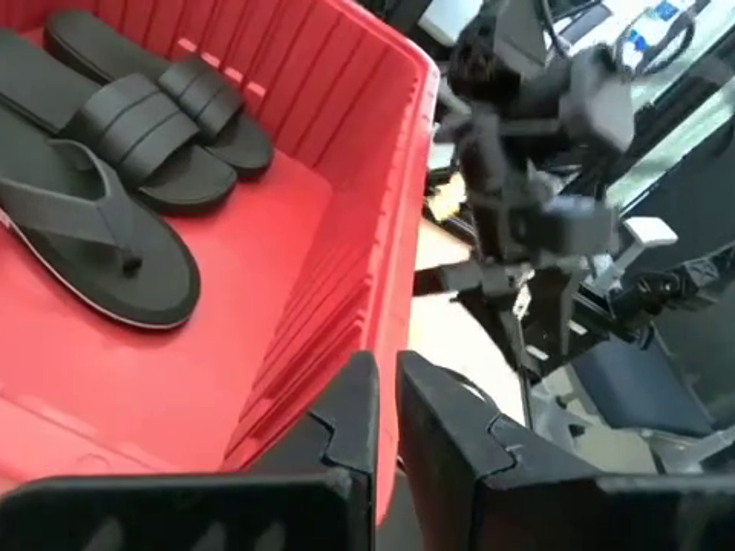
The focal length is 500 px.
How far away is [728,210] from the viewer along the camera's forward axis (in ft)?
9.622

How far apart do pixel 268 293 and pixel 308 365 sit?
20.5 centimetres

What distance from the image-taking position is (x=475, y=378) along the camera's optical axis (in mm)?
580

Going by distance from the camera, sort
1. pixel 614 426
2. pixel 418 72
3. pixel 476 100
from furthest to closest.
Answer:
pixel 614 426
pixel 418 72
pixel 476 100

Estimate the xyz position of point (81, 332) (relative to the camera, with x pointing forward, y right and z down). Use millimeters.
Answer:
(343, -205, 41)

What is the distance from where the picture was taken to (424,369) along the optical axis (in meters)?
0.094

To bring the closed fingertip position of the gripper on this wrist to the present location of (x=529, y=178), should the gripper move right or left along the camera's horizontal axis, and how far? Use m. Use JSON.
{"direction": "right", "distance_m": 0.121}

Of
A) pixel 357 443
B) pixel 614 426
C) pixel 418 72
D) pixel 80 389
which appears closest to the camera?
pixel 357 443

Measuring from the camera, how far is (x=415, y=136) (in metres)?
0.400

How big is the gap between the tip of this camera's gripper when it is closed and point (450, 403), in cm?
3.3

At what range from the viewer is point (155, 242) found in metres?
0.400

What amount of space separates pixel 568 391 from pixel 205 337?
164.0cm

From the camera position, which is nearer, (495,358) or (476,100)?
(476,100)

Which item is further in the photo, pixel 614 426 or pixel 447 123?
pixel 614 426

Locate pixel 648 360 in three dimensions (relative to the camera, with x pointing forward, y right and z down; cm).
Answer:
(166.6, 92.0, 27.9)

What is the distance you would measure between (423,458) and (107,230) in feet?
1.062

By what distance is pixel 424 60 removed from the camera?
0.532m

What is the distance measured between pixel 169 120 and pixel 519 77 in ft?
1.031

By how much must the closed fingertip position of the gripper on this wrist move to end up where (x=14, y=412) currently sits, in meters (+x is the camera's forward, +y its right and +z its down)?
(0.026, -0.106, 0.019)

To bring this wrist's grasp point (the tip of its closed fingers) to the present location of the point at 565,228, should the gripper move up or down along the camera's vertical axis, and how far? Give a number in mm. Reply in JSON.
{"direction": "up", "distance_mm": 53}

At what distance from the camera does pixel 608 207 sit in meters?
0.360

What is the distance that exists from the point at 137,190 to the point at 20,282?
129 millimetres

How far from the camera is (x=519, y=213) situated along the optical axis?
385 millimetres

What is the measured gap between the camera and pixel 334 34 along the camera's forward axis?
0.535 metres

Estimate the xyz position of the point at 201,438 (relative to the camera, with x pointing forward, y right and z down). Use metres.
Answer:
(0.340, -0.117, 0.115)

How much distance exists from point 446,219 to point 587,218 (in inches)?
16.78

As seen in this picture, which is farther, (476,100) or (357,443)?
(476,100)
